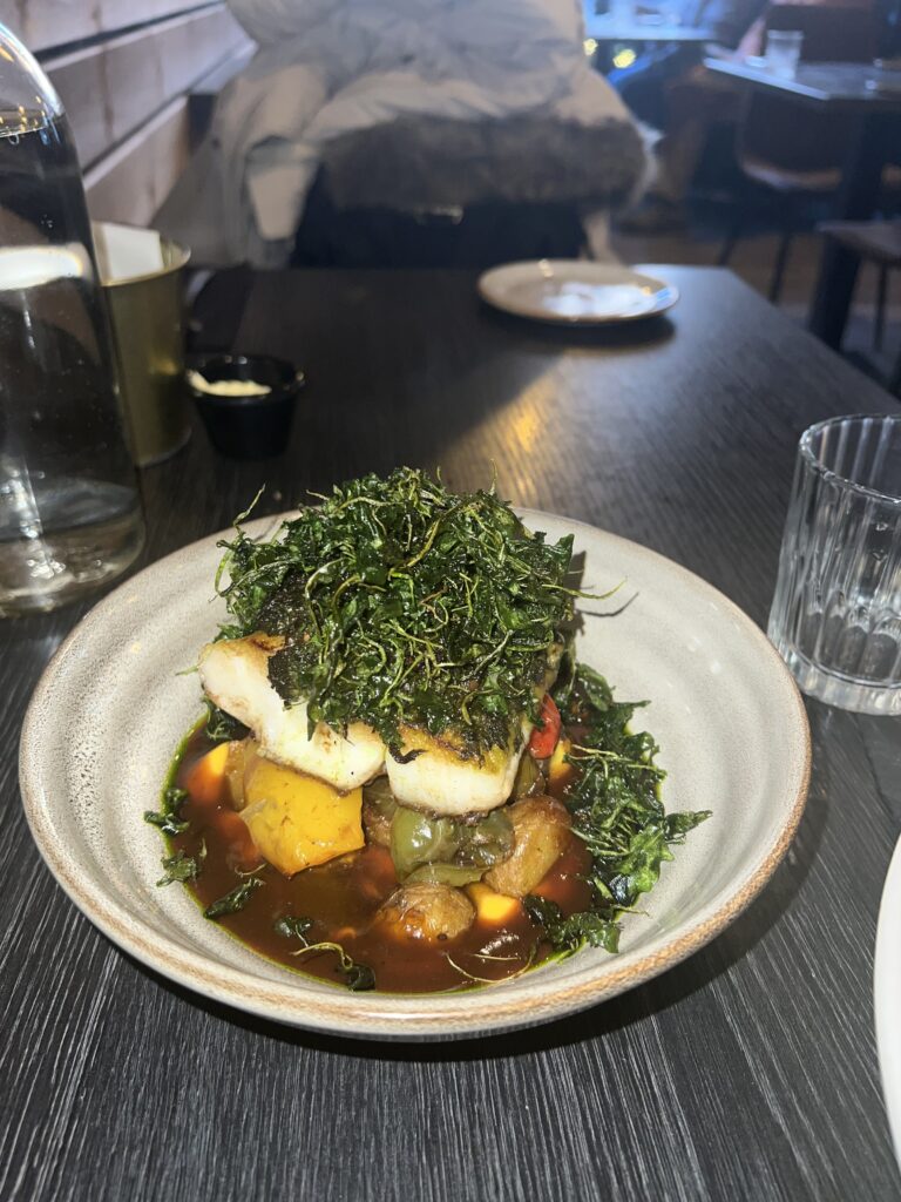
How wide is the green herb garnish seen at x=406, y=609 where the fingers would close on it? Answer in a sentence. The width across the green herb garnish seen at x=406, y=609 works out to 11.3 cm.
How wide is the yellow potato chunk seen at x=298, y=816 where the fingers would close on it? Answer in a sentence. The width across the yellow potato chunk seen at x=298, y=816 works out to 4.2 cm.
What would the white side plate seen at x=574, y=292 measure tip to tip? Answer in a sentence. Lengthwise, the white side plate seen at x=574, y=292 comes in at around 14.3 cm.
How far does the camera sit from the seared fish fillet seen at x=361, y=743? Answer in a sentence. The seared fish fillet seen at x=361, y=743 has a depth from the camera of 41.3 cm.
